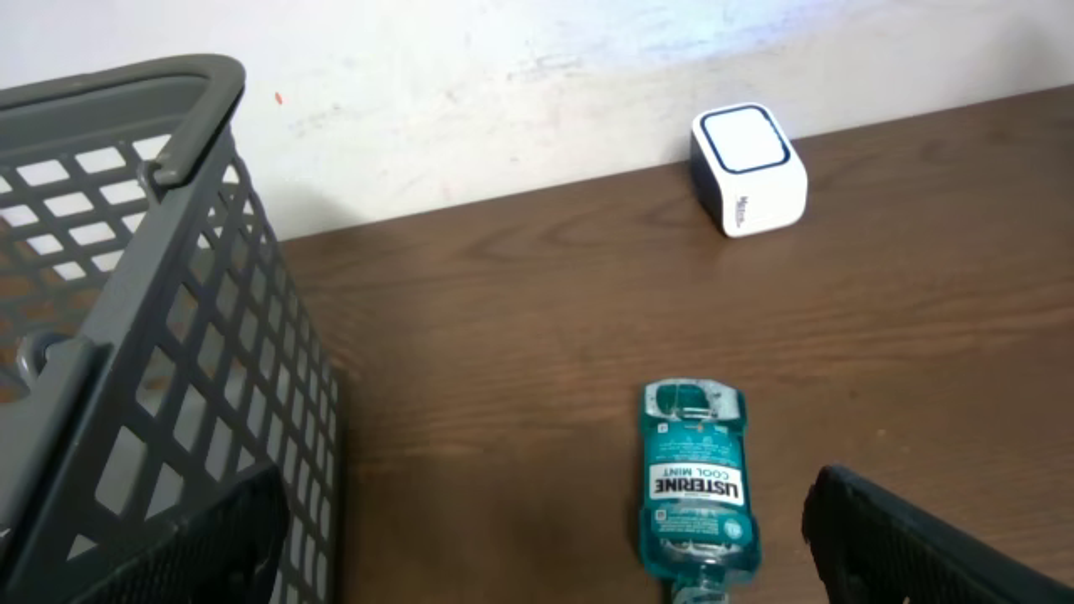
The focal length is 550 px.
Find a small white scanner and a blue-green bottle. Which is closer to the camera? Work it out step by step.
Small white scanner: pixel (747, 168), depth ≈ 53.4 cm
Blue-green bottle: pixel (698, 522), depth ≈ 32.5 cm
Depths: 32.5 < 53.4
Closer: blue-green bottle
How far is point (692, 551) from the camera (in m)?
0.316
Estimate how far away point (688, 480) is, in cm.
34.7
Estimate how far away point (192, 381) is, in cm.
21.7
